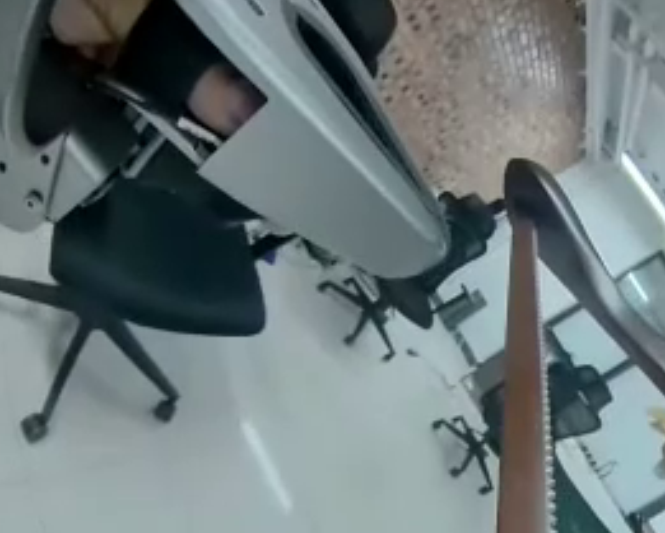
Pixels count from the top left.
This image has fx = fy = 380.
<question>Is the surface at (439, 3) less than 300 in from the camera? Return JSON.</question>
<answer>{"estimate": true}</answer>
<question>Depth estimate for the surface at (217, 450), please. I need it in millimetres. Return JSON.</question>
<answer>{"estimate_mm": 2065}</answer>
